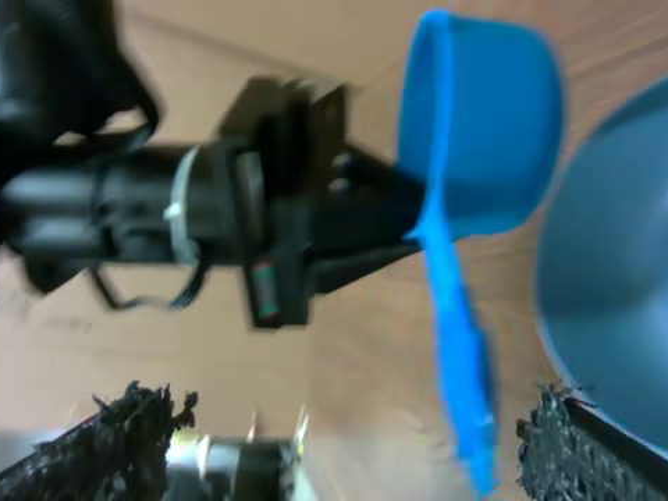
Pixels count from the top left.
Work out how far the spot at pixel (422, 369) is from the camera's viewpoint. 53.4 centimetres
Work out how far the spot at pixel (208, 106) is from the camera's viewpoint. 80.4 centimetres
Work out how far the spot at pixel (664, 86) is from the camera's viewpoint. 19.8 centimetres
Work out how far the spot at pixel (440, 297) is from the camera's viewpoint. 11.5 centimetres
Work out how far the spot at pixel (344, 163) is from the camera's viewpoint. 19.1 centimetres
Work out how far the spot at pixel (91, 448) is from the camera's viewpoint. 6.8 centimetres
